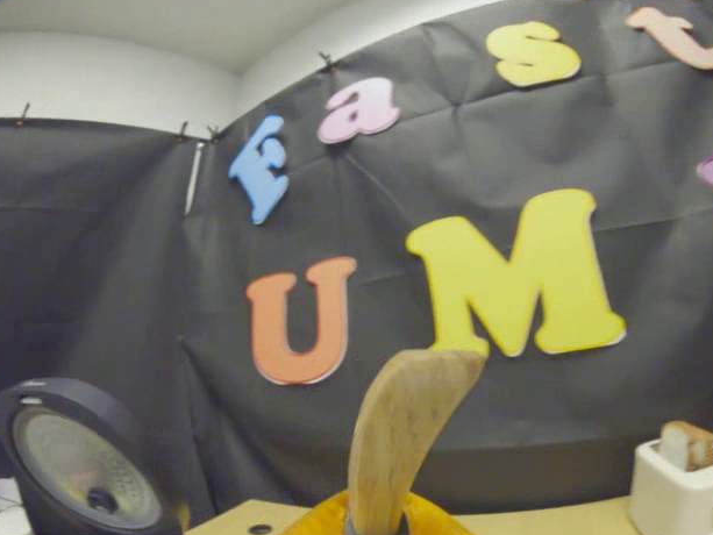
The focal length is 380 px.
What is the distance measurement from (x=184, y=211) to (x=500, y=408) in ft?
3.880

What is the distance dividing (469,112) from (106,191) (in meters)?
1.097

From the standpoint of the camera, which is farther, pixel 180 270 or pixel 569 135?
pixel 180 270

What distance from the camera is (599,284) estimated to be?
540 millimetres

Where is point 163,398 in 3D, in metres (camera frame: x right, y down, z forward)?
(-0.570, 0.398, 0.950)

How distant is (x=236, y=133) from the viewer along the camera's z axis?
4.262 feet

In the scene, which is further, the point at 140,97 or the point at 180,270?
the point at 140,97

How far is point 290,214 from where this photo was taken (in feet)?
3.337

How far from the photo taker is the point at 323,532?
89 millimetres

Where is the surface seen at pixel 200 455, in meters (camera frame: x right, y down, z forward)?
(-0.484, 0.610, 0.950)

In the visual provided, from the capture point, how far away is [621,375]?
488 mm

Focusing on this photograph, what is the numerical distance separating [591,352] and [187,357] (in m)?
1.040

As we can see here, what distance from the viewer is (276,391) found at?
2.872 feet

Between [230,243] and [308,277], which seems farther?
[230,243]

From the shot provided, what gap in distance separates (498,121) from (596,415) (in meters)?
0.667

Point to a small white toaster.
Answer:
[689, 498]

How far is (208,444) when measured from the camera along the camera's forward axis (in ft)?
3.115

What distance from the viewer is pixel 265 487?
86.5 centimetres
